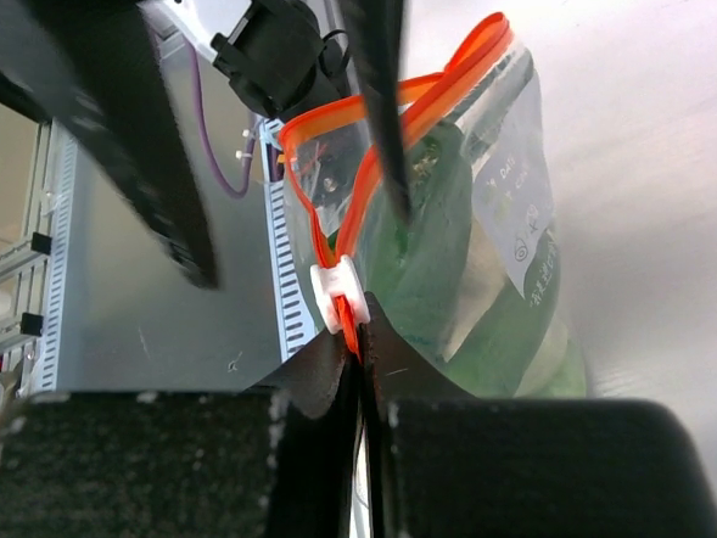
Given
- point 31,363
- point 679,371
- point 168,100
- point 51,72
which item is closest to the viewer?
point 51,72

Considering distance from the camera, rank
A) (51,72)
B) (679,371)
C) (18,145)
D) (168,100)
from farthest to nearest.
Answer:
(18,145), (679,371), (168,100), (51,72)

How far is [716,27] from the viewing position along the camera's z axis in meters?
0.357

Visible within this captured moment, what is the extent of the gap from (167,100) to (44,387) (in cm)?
62.4

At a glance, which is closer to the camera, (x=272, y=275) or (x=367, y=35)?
(x=367, y=35)

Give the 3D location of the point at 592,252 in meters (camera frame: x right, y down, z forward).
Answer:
(0.172, -0.012, 0.348)

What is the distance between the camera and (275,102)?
0.403 meters

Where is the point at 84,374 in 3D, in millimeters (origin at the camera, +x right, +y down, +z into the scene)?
(-328, 126, 565)

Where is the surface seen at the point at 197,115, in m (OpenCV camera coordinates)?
(-0.210, -0.201, 0.622)

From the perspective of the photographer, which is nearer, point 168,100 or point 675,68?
point 168,100

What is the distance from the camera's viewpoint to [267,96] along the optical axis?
401 mm

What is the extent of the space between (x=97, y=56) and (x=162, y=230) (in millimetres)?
34

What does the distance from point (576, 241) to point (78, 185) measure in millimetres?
685

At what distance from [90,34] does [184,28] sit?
33.5 cm

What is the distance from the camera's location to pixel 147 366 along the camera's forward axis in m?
0.520

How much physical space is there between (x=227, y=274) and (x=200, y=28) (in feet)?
0.784

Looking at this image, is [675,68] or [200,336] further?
[200,336]

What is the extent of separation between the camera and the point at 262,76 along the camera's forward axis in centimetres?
38.6

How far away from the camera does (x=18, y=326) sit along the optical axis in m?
0.616

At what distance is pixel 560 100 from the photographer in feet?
1.302

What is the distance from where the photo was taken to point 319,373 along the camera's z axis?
8.7 centimetres

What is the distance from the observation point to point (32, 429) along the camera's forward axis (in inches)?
1.39

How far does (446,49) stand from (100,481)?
50.4 centimetres
